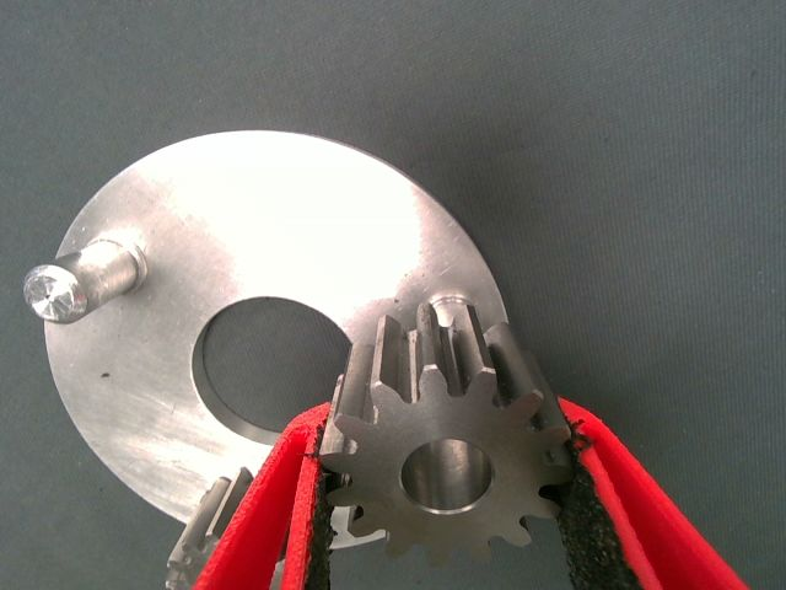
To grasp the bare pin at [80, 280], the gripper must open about 1.4 cm.
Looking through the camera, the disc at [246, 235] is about 11.8 cm away.
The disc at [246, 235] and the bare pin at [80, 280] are 3.7 cm apart.
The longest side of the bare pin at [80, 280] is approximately 2.7 cm.
